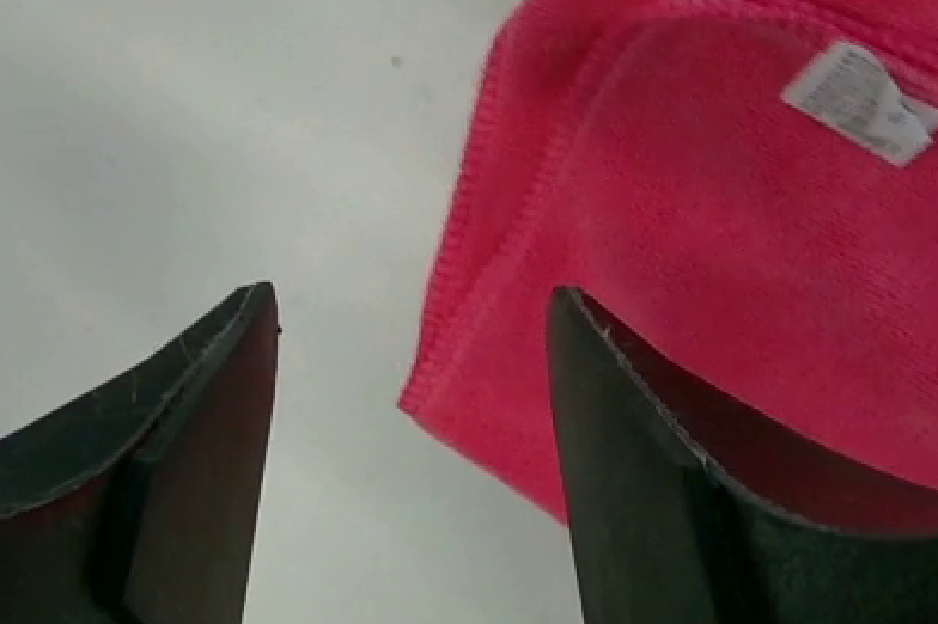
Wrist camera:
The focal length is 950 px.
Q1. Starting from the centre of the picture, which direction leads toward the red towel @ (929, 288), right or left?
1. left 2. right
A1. 2.

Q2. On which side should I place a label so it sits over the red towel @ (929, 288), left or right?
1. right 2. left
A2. 1.

